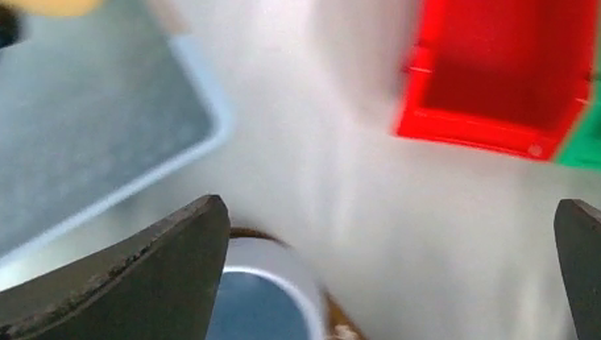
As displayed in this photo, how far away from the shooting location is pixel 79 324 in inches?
3.48

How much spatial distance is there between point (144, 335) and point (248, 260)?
21.8cm

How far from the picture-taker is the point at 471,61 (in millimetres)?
423

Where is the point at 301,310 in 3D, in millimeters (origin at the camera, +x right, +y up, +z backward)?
(2, -79, -328)

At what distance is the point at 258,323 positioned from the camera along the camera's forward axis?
1.234ft

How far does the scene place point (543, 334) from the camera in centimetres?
42.2

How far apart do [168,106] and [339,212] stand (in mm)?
143

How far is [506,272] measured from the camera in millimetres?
423

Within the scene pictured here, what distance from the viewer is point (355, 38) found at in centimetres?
42.5

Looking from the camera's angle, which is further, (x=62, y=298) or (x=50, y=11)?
(x=50, y=11)

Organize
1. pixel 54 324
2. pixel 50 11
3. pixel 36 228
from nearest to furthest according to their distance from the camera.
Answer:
pixel 54 324
pixel 50 11
pixel 36 228

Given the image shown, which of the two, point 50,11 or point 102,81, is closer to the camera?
point 50,11

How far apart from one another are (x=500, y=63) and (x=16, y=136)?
34.9 centimetres

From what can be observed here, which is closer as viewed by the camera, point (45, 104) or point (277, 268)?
point (277, 268)

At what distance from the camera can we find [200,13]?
1.388 ft

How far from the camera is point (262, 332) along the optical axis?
36.9 centimetres

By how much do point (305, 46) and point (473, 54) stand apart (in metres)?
0.130

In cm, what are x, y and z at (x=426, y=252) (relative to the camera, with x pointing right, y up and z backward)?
(9.6, -6.2, -42.2)

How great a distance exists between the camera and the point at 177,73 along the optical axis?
1.373 feet

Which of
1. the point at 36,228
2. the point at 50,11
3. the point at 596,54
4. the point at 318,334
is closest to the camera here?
the point at 318,334

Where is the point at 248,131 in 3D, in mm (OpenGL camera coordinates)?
(-36, 29, -422)

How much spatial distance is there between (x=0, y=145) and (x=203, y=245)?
0.332 m
